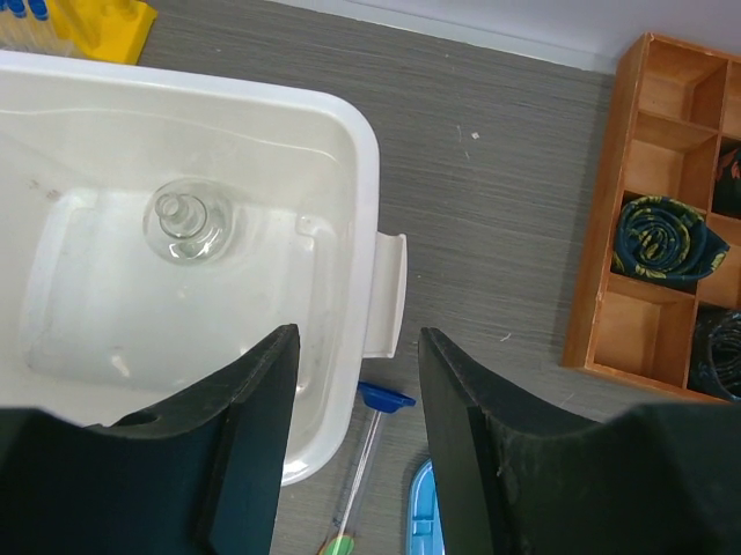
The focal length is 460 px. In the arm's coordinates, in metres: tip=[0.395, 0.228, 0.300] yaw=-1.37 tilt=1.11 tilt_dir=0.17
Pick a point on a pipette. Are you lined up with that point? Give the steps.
Pipette: pixel (384, 401)
Where the gripper would land if lowered vertically: (352, 358)
Gap right in the picture: about 0.030 m
Gap up in the picture: about -0.027 m
Picture right, in the arm's axes = (cos(yaw), sin(yaw)) = (cos(-1.37), sin(-1.37)) = (0.199, -0.980)
Picture up, in the arm's axes = (-sin(yaw), cos(yaw)) = (0.980, 0.199)
Move = gap right * picture right + gap up * picture up = 0.030 * (0.199, -0.980) + (-0.027) * (0.980, 0.199) = (-0.020, -0.035) m
Target = tip + move = (0.395, 0.228) + (-0.020, -0.035) = (0.375, 0.193) m
Length of the move = sqrt((-0.020)^2 + (-0.035)^2) = 0.040 m
Lined up (within 0.02 m)? 0.040 >= 0.02, so no
